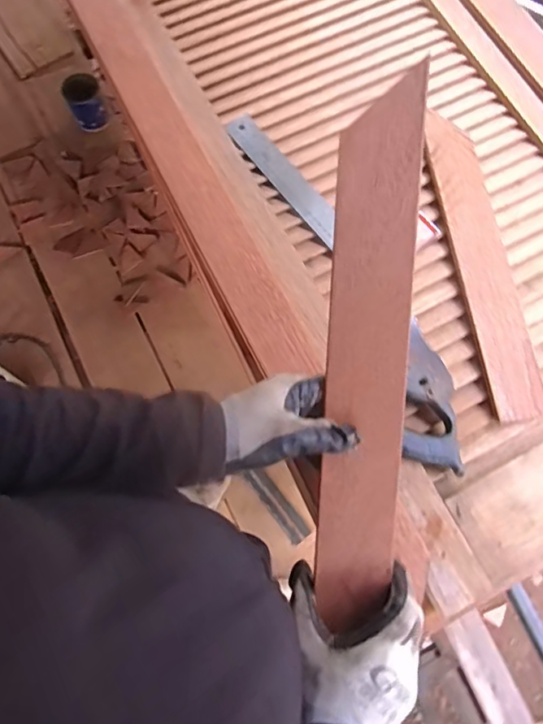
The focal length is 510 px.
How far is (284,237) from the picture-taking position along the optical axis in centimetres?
65.6

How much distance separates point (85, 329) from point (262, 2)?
3.058ft

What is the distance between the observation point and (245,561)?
0.382m

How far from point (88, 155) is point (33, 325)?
53.3cm

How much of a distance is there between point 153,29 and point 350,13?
305 mm

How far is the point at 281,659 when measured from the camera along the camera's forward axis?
353 mm

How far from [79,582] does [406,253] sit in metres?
0.308

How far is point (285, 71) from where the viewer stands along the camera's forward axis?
2.370ft

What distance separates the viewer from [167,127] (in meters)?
0.673

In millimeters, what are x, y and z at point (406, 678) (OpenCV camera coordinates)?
(104, 237, 416)

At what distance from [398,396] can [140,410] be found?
204 mm

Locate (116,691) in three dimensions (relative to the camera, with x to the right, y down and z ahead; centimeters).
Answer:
(-6.7, 14.2, 24.2)

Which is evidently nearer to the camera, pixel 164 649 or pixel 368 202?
pixel 164 649

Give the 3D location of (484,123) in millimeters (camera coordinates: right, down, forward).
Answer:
(305, -344, 696)

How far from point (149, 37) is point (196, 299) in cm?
73.8

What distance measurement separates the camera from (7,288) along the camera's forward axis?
56.07 inches

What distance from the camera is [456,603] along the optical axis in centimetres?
55.7

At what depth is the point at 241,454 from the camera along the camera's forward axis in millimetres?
398

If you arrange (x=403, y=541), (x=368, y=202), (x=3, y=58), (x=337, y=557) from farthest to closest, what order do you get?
(x=3, y=58)
(x=403, y=541)
(x=337, y=557)
(x=368, y=202)

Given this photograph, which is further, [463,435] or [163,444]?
[463,435]

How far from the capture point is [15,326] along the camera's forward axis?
4.617 ft

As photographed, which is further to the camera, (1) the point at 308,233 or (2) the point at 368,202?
(1) the point at 308,233

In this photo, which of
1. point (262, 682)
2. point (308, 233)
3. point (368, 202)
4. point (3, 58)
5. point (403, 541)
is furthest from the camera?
point (3, 58)
